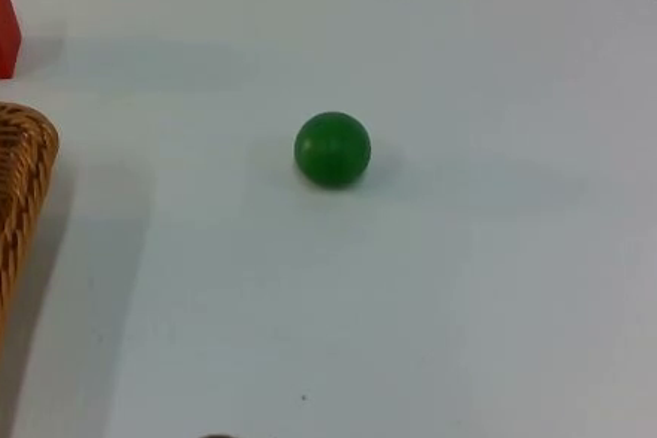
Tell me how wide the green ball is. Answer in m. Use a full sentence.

The green ball is roughly 0.044 meters across.

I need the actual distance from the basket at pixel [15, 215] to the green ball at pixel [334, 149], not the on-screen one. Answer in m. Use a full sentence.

Taking depth into account, the basket and the green ball are 0.183 meters apart.

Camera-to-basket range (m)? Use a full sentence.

The estimated depth of the basket from the camera is 0.459 meters.

